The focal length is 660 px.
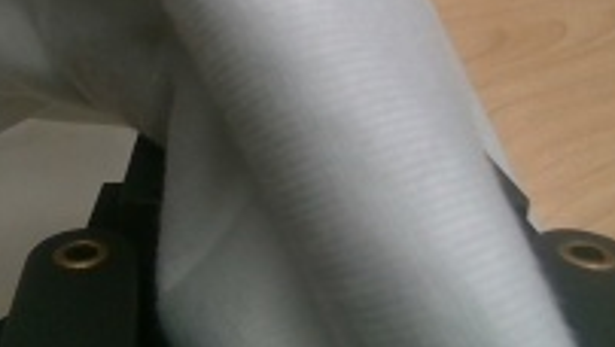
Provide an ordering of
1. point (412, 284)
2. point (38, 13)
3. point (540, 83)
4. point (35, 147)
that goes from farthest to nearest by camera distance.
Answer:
1. point (540, 83)
2. point (35, 147)
3. point (38, 13)
4. point (412, 284)

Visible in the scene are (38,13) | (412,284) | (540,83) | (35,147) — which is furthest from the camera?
(540,83)

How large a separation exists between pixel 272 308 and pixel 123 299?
0.63 inches

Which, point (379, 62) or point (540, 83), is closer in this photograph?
point (379, 62)

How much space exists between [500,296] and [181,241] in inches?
1.45

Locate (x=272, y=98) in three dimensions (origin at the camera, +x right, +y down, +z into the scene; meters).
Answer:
(-0.004, -0.007, 0.064)

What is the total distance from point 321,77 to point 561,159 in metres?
0.277

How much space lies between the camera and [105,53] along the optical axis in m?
0.089

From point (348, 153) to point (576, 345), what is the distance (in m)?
0.028

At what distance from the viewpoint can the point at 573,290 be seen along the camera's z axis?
7.5cm

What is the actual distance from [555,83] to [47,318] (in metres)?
0.320

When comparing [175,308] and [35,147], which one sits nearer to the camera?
[175,308]

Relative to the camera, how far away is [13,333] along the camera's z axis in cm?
6.4

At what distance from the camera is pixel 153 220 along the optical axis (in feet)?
0.287

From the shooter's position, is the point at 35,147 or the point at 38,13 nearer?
the point at 38,13

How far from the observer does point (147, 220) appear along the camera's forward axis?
8.8 centimetres

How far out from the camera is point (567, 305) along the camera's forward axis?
7.2 cm

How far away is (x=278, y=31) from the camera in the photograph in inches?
2.53

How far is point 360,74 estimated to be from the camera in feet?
0.212

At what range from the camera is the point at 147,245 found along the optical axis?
86 millimetres

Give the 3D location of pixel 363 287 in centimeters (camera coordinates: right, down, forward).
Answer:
(0.5, 1.0, 6.3)

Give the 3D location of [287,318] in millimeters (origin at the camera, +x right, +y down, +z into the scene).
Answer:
(-2, 15, 70)

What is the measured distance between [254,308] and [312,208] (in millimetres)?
15
